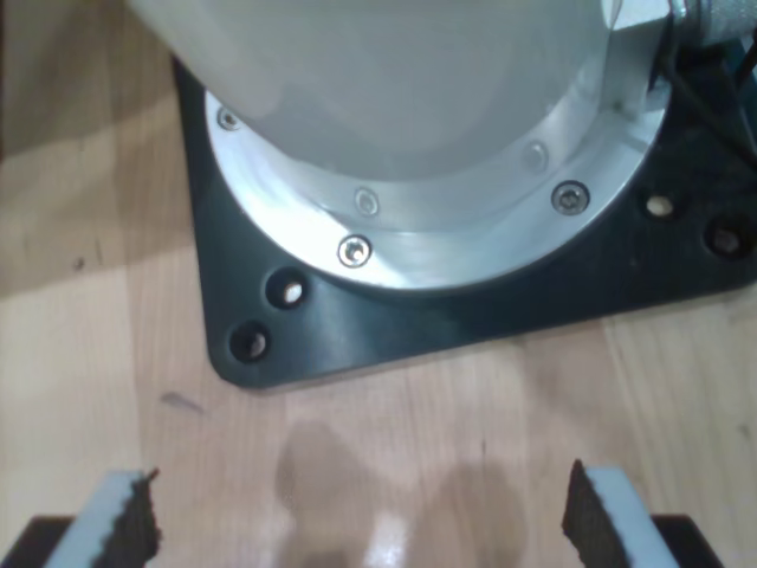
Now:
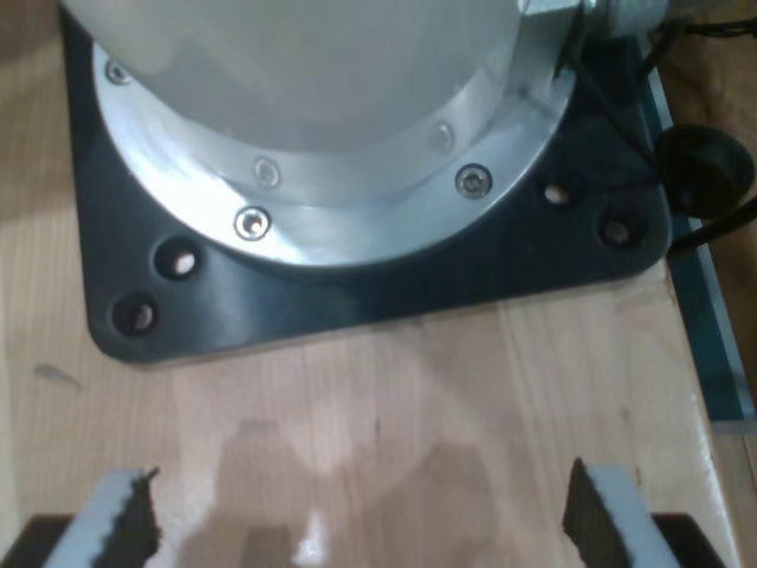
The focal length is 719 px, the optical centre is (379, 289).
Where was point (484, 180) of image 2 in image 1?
[581, 196]
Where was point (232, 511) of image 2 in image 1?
[345, 530]
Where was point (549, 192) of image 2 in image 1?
[651, 204]
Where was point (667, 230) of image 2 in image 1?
out of view
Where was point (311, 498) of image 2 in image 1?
[421, 518]
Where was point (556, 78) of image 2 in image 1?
[651, 90]
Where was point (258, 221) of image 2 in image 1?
[359, 249]
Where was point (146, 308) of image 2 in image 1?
[259, 336]
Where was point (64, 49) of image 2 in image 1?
[180, 101]
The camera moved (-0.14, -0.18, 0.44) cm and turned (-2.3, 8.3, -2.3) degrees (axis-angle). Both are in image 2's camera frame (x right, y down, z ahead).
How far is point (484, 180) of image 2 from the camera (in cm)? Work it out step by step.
Same point in image 1: (581, 196)
Lens distortion: small
With the camera's turn undone = (581, 196) rotated by (2.3, -8.3, 2.3) degrees = (477, 176)
Parallax in x = 477 - 484 = -7 px, too small to triangulate
Depth by eye ~ 17.0 cm
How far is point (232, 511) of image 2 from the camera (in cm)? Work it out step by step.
Same point in image 1: (345, 530)
Lens distortion: small
With the camera's turn undone = (345, 530) rotated by (2.3, -8.3, 2.3) degrees = (231, 499)
Parallax in y = 499 - 511 = -12 px
Pixels from centre = 499 - 289 = 210 px
Depth = (focal length * move down - pixels from centre * move ahead) / parallax = (719 * (-0.18) - 210 * 0.44) / (-12) = (-129.42 - 92.4) / (-12) = -221.82 / (-12) = 18.5 cm
